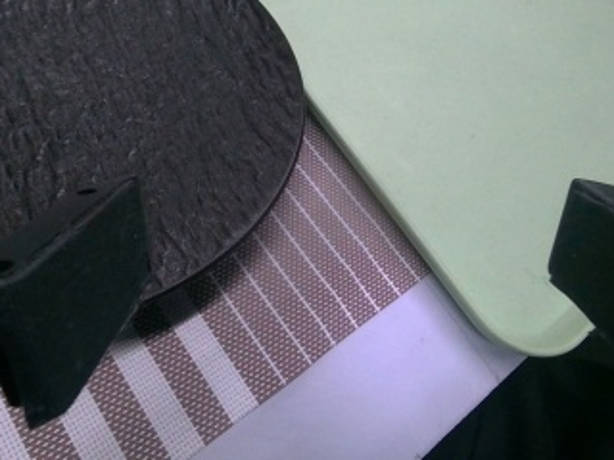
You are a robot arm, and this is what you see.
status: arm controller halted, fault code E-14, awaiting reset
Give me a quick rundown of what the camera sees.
A round black textured plate or board sits at the upper left on a brown and white striped woven mat. A pale green tray or board with rounded corners is on the right, partly over the mat. Two dark gripper fingers show at the left and right edges, with a white surface below the mat.
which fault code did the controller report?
E-14
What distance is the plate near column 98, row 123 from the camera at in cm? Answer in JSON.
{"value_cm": 18.1}
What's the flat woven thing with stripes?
a placemat
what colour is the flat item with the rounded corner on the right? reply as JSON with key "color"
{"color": "light green"}
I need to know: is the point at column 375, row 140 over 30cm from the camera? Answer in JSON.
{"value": false}
